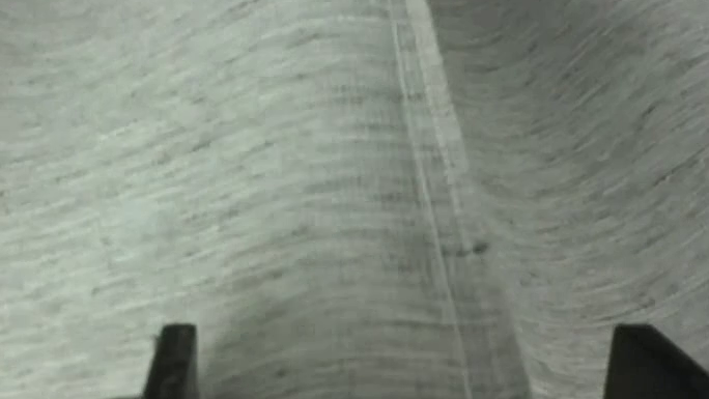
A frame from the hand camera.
[request] Checking: how far is the spot at (624,353) from my camera right now? No need to be exact.
[reply] 157 millimeters
[request] how far away is the spot at (211,310) from the spot at (650,352)
No need to be exact.
[reply] 94 millimeters
[request] What's the distance from my viewpoint to the spot at (216,390)? No need to be exact.
[reply] 165 millimeters
[request] Please tell me the depth of the spot at (650,352) as seen from the camera. No need to be exact.
[reply] 149 millimeters
[request] Along the viewing direction, how far away is the spot at (182,307)? No need to be exact.
[reply] 183 millimeters
